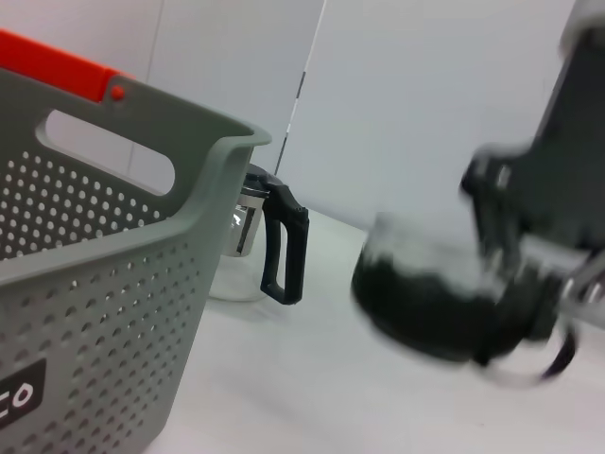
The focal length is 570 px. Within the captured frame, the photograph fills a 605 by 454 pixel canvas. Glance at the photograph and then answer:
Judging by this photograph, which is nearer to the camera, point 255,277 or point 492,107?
point 255,277

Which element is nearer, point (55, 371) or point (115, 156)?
point (55, 371)

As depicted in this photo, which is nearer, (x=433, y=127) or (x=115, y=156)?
(x=115, y=156)

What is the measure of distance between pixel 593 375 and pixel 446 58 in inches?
18.26

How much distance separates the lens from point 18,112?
0.390 meters

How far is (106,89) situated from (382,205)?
61.3cm

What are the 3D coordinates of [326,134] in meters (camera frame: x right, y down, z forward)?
(0.048, -0.153, 0.916)

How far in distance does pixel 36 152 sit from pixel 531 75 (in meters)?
0.669

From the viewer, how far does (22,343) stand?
0.193m

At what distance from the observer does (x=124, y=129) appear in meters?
0.366

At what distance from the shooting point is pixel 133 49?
1.848 ft

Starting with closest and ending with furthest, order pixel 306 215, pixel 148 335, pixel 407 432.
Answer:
pixel 148 335 < pixel 407 432 < pixel 306 215

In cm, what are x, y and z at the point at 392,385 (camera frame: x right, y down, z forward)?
(8.3, 13.2, 49.5)

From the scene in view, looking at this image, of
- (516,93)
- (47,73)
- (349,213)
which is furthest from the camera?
(349,213)

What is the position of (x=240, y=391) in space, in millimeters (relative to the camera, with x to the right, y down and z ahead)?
(-41, 117, 422)

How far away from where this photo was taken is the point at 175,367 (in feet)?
1.047

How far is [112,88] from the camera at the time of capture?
0.365 meters

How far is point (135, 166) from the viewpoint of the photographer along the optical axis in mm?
633

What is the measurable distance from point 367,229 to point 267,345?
47.4 centimetres

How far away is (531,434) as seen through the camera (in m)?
0.490

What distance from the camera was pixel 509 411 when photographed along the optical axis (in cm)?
51.6

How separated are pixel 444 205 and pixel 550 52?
0.837 feet

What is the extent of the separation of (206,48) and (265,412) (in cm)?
43.4
